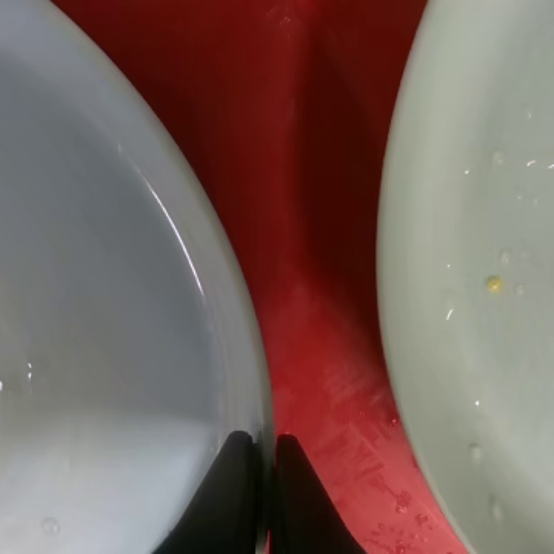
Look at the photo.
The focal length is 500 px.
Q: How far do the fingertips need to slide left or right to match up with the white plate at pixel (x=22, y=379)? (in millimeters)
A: 52 mm left
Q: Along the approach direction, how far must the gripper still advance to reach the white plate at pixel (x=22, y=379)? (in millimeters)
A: 17 mm
